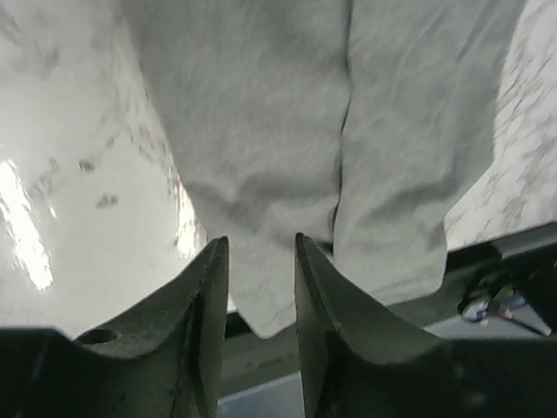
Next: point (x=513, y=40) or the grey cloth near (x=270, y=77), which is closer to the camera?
grey cloth near (x=270, y=77)

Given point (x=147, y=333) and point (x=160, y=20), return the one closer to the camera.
point (x=147, y=333)

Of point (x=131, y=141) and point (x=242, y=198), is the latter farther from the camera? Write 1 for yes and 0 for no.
1

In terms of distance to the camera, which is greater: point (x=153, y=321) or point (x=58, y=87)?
point (x=58, y=87)

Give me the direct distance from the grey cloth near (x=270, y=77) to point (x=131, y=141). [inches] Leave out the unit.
2.7

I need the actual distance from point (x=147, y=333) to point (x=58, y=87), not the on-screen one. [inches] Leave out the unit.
5.2

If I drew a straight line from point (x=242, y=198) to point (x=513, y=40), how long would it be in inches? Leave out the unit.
6.8

